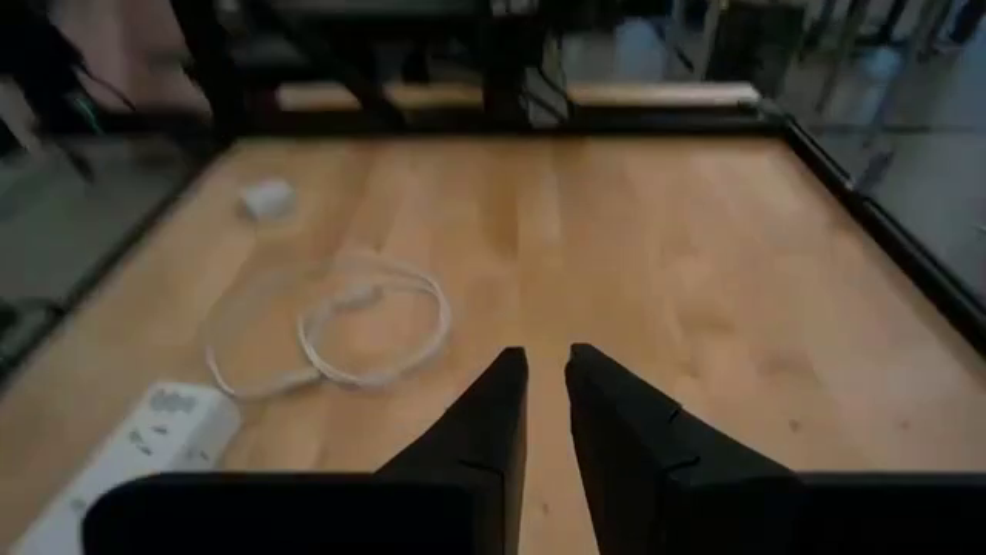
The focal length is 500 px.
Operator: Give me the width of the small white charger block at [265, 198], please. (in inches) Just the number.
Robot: 2.0
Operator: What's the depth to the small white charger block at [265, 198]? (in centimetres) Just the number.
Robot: 50.9
